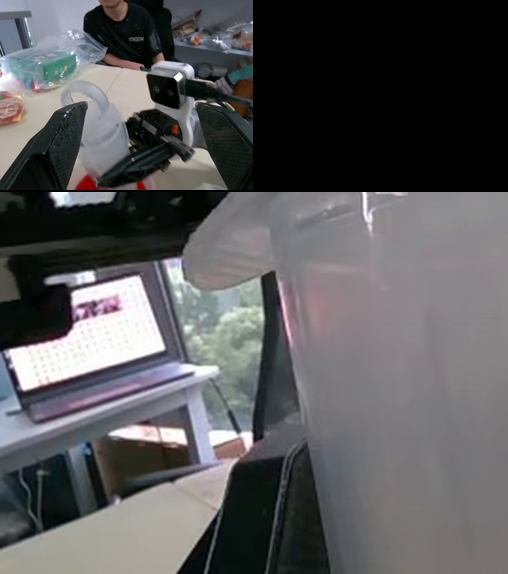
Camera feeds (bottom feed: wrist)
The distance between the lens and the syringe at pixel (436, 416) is 73 millimetres.
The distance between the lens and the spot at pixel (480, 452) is 73 millimetres.
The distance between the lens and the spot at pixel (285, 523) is 74 millimetres.
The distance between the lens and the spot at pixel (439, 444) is 74 millimetres.
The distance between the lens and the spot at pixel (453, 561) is 74 millimetres.
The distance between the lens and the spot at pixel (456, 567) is 74 millimetres.
